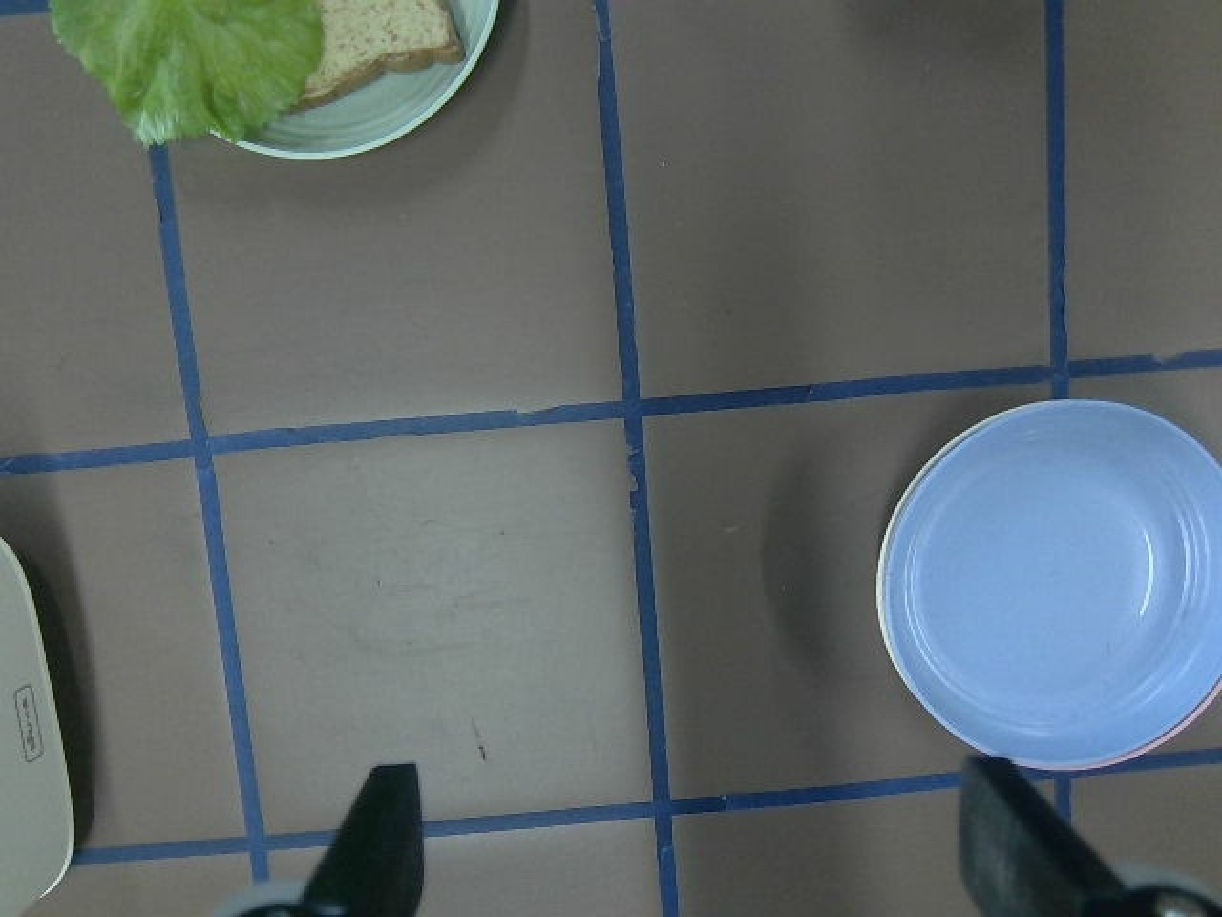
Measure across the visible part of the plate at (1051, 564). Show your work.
Physical size ≈ 21.0 cm
Opposite edges: (1050, 402), (1050, 768)
Size in pixels = 768 − 402 = 366 px
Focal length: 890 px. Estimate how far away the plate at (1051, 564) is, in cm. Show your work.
Distance = focal length × physical size ÷ size in pixels = 890 × 21.0 ÷ 366 = 51.1 cm
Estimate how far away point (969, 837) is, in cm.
14.3
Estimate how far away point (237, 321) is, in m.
0.489
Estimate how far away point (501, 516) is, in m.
0.506
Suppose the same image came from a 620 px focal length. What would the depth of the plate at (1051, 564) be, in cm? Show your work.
Distance = focal length × physical size ÷ size in pixels = 620 × 21.0 ÷ 366 = 35.6 cm
